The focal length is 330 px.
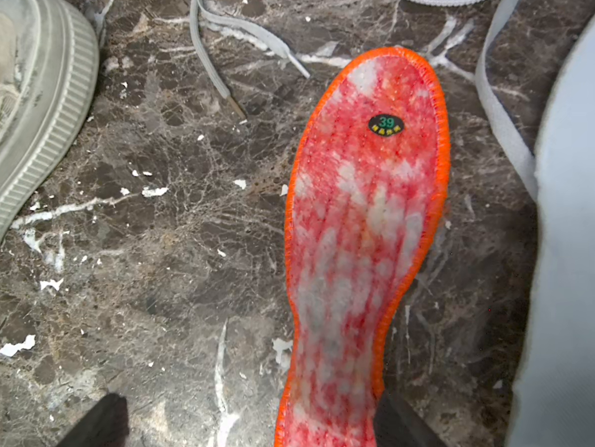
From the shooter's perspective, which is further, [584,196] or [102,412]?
[584,196]

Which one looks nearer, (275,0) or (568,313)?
(568,313)

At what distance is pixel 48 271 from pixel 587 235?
29.0 centimetres

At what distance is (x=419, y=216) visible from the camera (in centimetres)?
16.6

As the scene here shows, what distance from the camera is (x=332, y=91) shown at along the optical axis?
0.632 feet

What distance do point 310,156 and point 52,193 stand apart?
0.183 m

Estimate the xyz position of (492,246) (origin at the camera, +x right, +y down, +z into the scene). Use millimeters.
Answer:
(91, 10, 176)

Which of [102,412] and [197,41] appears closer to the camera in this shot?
[102,412]

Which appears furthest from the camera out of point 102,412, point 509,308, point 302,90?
point 302,90

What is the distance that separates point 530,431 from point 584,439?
18 millimetres

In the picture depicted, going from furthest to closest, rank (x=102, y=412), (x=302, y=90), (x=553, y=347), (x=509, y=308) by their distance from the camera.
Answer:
(x=302, y=90), (x=509, y=308), (x=553, y=347), (x=102, y=412)

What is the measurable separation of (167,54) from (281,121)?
98mm

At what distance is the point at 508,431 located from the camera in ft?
0.500

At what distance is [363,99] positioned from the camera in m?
0.188

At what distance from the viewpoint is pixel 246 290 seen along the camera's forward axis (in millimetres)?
187

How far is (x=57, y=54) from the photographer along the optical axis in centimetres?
19.1

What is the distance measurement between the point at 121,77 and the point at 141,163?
2.61 inches

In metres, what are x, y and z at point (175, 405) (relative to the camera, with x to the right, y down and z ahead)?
(-0.069, 0.095, 0.181)

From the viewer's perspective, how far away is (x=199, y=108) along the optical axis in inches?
8.26

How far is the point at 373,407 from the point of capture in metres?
0.154

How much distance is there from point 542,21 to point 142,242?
0.247 meters

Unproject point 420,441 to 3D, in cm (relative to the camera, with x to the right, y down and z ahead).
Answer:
(2.5, 4.4, 7.8)

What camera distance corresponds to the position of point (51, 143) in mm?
204
